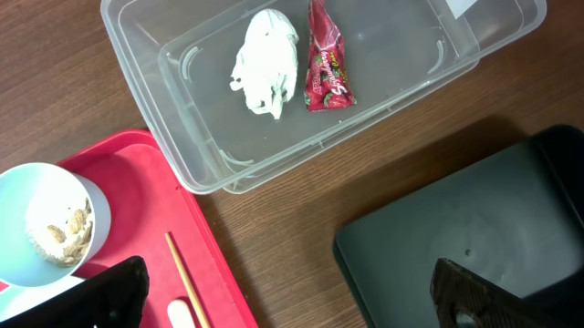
Question for the scene: gripper goes 10 centimeters ahead in its facing direction — is the red snack wrapper seen at (329, 96) still beyond it? -> yep
From the fingertips, how far forward (along the gripper axis) is the white tissue seen at (265, 73) (cm)? -> Approx. 24.2 centimeters.
What's the lateral misalignment of the white tissue seen at (265, 73) relative to the jaws (cm)? -> Close to 2.6 centimeters left.
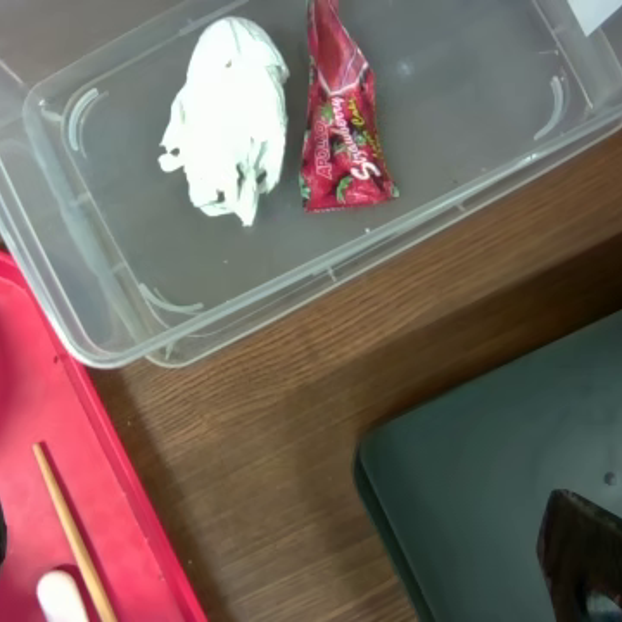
Question for the scene: gripper goes 10 centimeters ahead in its facing direction — is the white tissue seen at (228, 118) still beyond it? -> yep
From the fingertips, how far forward (along the gripper axis) is the red wrapper seen at (342, 171) (cm)? -> Approx. 24.3 centimeters.
What's the lateral misalignment of the white tissue seen at (228, 118) relative to the jaws (cm)? -> Close to 2.5 centimeters left.
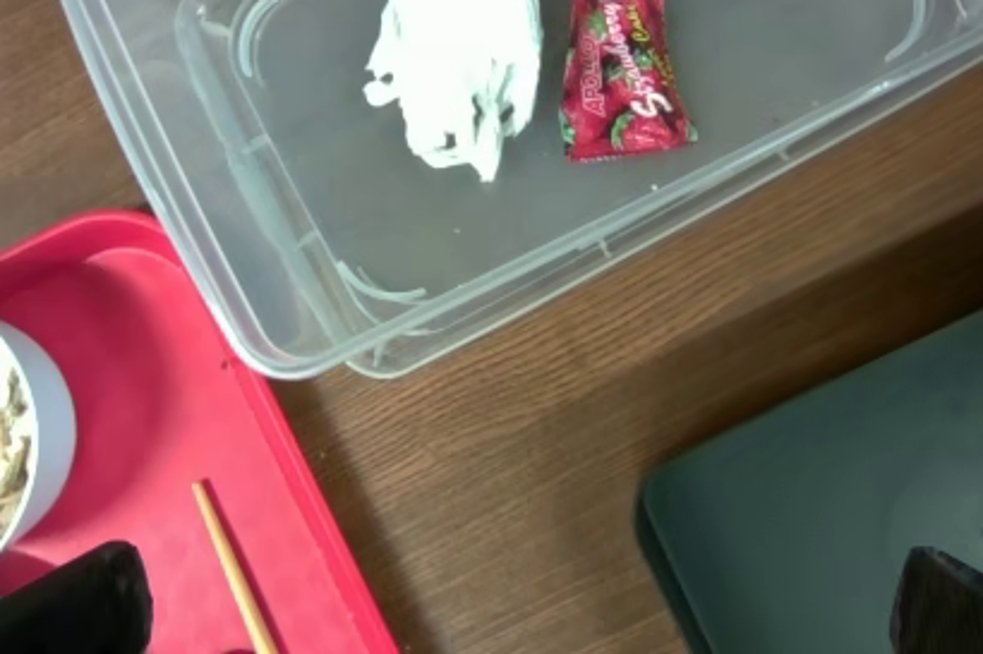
Question for the scene: gripper goes 10 centimeters ahead in its facing direction — is the white tissue seen at (461, 27) still beyond it? -> yep
From the fingertips, how far forward (along the gripper axis) is the red snack wrapper seen at (619, 109) (cm)? -> Approx. 24.3 centimeters.
What's the lateral misalignment of the white tissue seen at (461, 27) relative to the jaws (cm)? -> Close to 2.4 centimeters left.
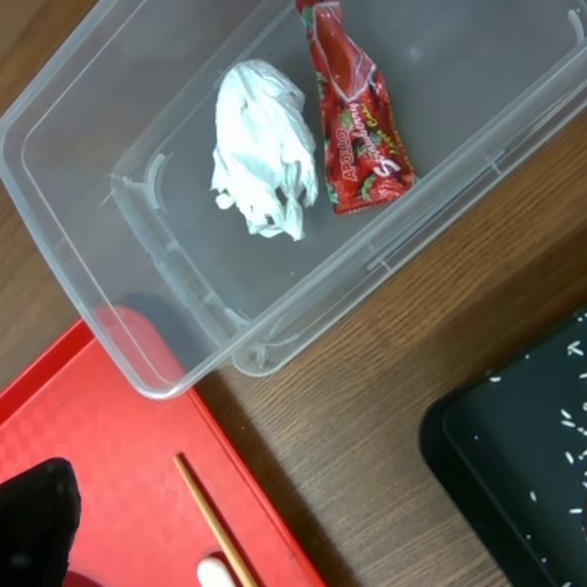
Question for the scene: gripper goes 30 centimeters ahead in its facing direction — is the black tray seen at (496, 441) still beyond it? -> nope
From the fingertips, how far forward (along the gripper axis) is the red wrapper seen at (370, 176) (cm)? -> Approx. 23.1 centimeters.
What's the lateral misalignment of the black tray seen at (496, 441) relative to the jaws (cm)? -> Close to 9.5 centimeters right.
